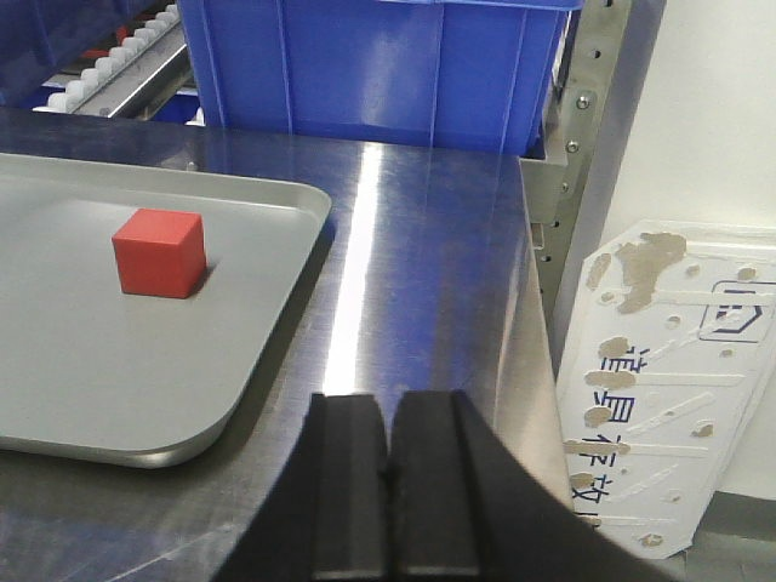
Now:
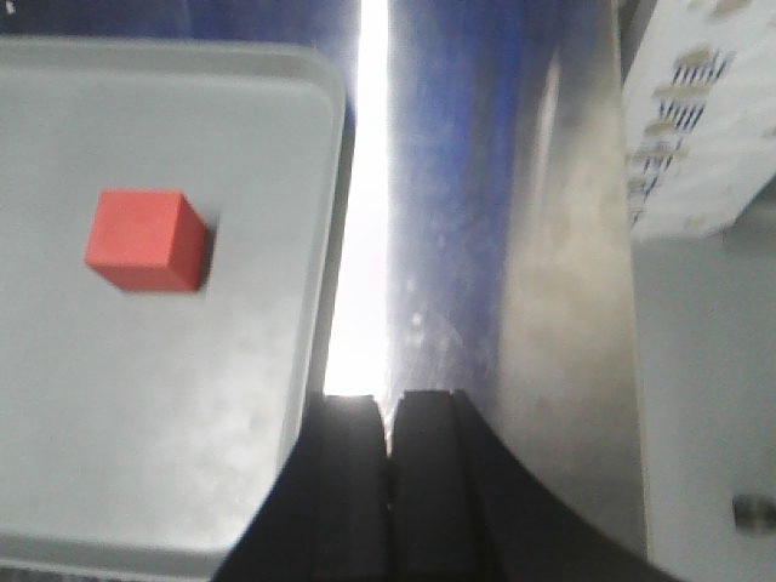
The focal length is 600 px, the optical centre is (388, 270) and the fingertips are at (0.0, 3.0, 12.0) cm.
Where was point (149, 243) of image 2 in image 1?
[166, 233]
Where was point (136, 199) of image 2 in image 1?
[164, 213]
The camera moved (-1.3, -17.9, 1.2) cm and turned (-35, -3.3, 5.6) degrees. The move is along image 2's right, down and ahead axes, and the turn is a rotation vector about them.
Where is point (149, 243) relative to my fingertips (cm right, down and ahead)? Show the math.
Match in image 1: (166, 233)
Lens distortion: small
Corrected for the turn = (166, 233) rotated by (35, 3.3, -5.6) degrees = (130, -171)
Shift in y = -171 - 243 = -414 px
Pixels from centre = -171 - 270 = -441 px
Depth = (focal length * move down - pixels from centre * move ahead) / shift = (600 * (-17.9) - (-441) * 1.2) / (-414) = (-10740 - (-529.2)) / (-414) = -10210.8 / (-414) = 24.7 cm
Right of the camera = (x - centre x) * depth / focal length = (149 - 388) * 24.7 / 600 = -9.8 cm
Down from the camera = (y - centre y) * depth / focal length = (243 - 270) * 24.7 / 600 = -1.1 cm
From the fingertips = (right, down, depth) - fingertips = (-9.8, -1.1, 24.7) - (0.0, 3.0, 12.0) = (-9.8, -4.1, 12.7) cm
Between the fingers? no
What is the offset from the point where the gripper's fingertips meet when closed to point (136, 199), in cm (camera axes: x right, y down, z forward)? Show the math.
Match in image 1: (164, 213)
Lens distortion: small
Corrected for the turn = (164, 213) rotated by (35, 3.3, -5.6) degrees = (119, -202)
Shift in y = -202 - 199 = -401 px
Pixels from centre = -202 - 270 = -472 px
Depth = (focal length * move down - pixels from centre * move ahead) / shift = (600 * (-17.9) - (-472) * 1.2) / (-401) = (-10740 - (-566.4)) / (-401) = -10173.6 / (-401) = 25.4 cm
Right of the camera = (x - centre x) * depth / focal length = (136 - 388) * 25.4 / 600 = -10.7 cm
Down from the camera = (y - centre y) * depth / focal length = (199 - 270) * 25.4 / 600 = -3.0 cm
From the fingertips = (right, down, depth) - fingertips = (-10.7, -3.0, 25.4) - (0.0, 3.0, 12.0) = (-10.7, -6.0, 13.4) cm
Between the fingers? no
